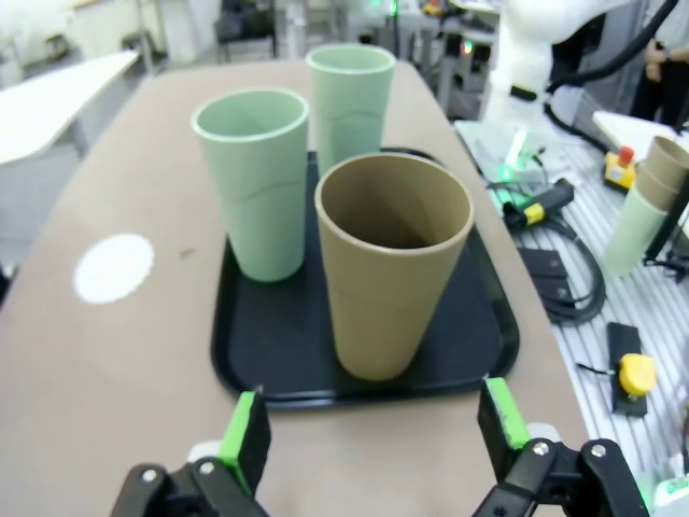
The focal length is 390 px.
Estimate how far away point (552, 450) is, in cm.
8.5
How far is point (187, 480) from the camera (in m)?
0.083
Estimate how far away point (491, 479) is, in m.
0.249
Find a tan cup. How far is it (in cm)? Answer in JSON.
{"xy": [395, 215], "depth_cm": 26.1}
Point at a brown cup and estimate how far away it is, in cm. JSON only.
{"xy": [661, 196], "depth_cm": 43.8}
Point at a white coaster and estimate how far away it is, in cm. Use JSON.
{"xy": [115, 266], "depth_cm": 37.7}
